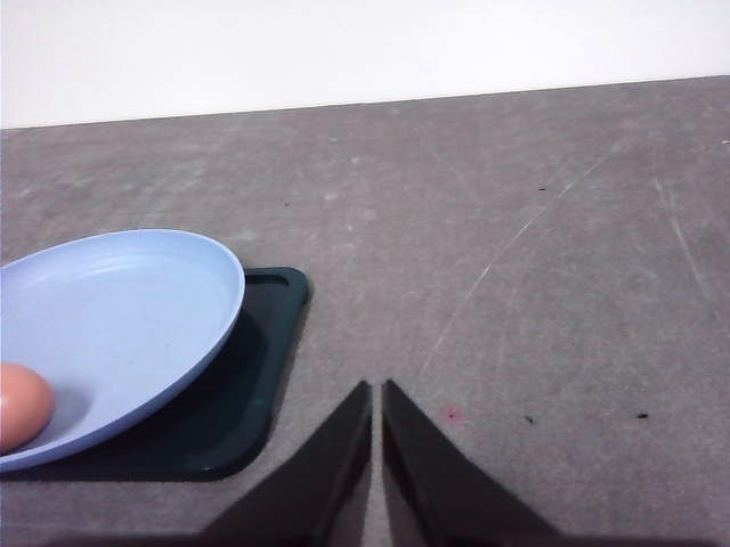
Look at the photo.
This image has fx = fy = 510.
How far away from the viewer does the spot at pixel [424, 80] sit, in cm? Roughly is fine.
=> 66
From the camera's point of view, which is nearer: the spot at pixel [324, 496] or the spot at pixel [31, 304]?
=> spot at pixel [324, 496]
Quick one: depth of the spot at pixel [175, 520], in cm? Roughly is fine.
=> 22
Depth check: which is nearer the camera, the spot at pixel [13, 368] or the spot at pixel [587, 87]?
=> spot at pixel [13, 368]
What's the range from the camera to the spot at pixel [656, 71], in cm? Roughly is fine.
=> 64
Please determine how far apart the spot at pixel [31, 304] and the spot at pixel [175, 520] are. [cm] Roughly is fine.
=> 20
